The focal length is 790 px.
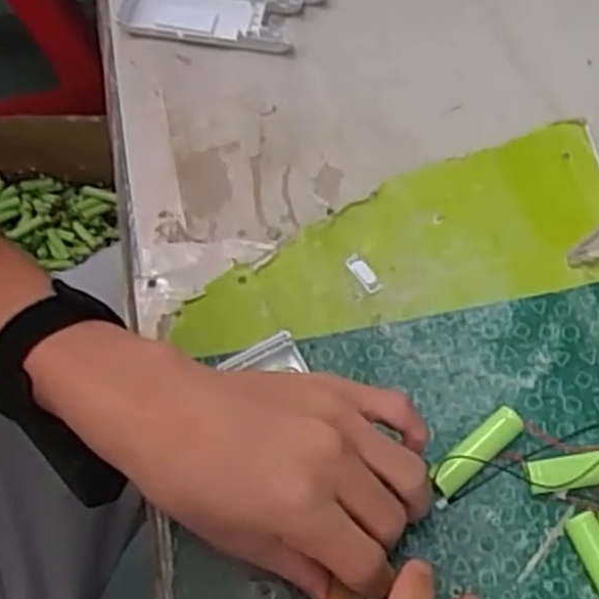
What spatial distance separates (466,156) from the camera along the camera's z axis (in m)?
0.42

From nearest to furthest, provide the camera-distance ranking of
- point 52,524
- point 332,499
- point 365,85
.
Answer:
point 332,499 → point 365,85 → point 52,524

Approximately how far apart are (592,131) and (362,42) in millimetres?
143

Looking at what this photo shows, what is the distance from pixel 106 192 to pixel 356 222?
2.736 ft

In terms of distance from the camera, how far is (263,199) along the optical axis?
425 millimetres

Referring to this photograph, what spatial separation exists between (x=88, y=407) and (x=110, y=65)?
0.749 feet

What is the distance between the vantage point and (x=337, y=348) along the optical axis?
0.39 m

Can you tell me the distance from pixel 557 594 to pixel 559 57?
287 mm

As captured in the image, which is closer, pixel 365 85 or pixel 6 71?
pixel 365 85

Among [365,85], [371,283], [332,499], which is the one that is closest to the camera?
[332,499]

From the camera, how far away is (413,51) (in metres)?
0.45

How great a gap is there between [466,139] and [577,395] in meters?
0.15

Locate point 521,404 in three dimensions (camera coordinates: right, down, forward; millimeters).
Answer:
(105, 50, 371)

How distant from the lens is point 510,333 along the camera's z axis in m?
0.38

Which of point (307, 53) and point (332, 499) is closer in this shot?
point (332, 499)

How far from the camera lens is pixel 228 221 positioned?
42.2 cm

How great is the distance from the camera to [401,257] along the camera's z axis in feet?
1.32

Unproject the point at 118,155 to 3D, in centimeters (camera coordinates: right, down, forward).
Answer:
(-10.0, -8.0, 44.5)

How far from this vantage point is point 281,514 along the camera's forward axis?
0.28m

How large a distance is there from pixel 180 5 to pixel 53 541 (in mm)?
358

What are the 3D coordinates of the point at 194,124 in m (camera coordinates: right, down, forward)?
(-0.059, -0.099, 0.449)

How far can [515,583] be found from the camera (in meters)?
0.34

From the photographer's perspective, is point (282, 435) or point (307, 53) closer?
point (282, 435)
